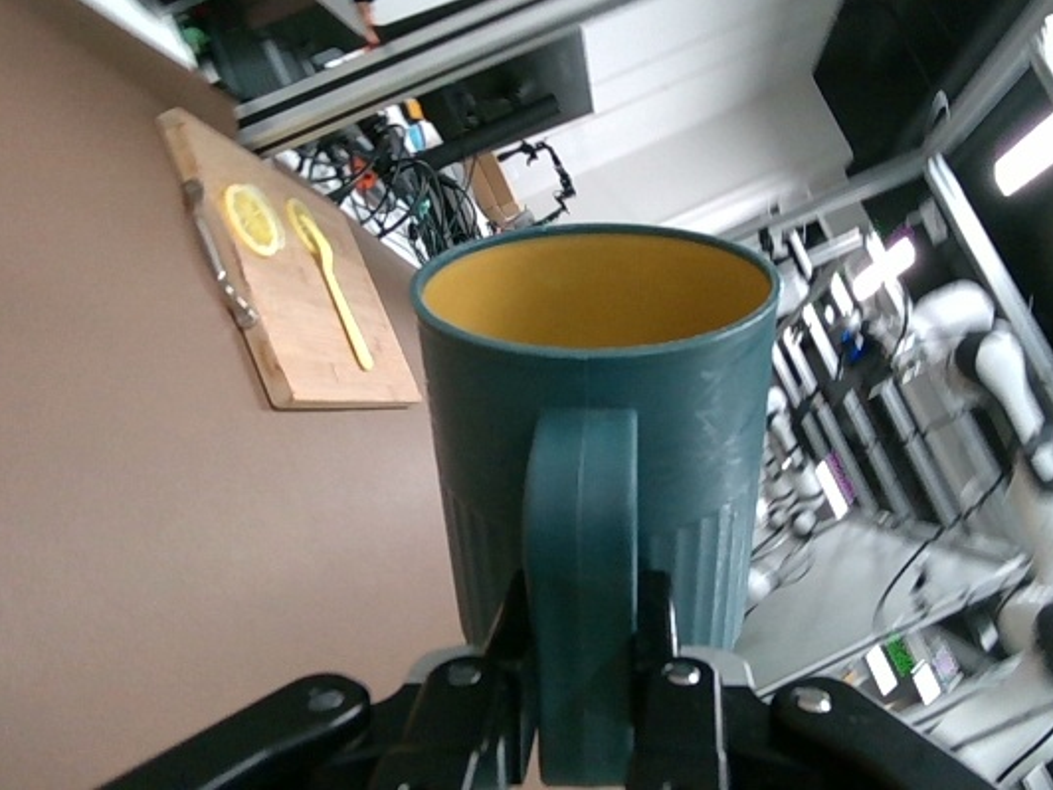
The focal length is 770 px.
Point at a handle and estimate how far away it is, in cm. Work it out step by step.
Location: (580, 474)
Edge pixels: (529, 596), (636, 596)
Size in pixels = 636 − 529 = 107 px
Real size ≈ 1.6 cm
Distance = focal length × real size / size in pixels = 770 × 1.6 / 107 = 11.5 cm
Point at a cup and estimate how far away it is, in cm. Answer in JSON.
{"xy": [598, 355], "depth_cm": 12.3}
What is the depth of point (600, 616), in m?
0.116
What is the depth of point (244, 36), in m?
0.715
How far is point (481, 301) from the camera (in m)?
0.180
